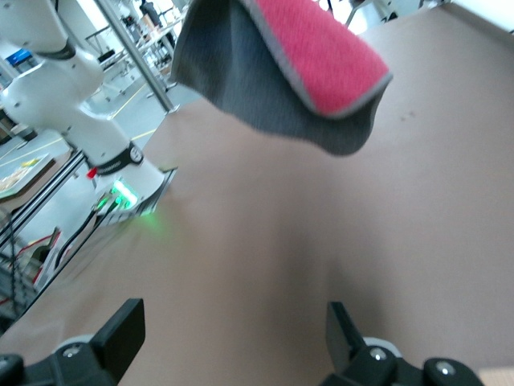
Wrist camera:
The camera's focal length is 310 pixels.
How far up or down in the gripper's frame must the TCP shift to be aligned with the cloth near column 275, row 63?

Up: 13.6 cm.

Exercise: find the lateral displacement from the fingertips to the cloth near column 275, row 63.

Right: 2.1 cm.

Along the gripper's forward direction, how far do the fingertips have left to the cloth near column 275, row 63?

Around 4.2 cm.

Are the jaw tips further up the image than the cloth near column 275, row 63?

No.

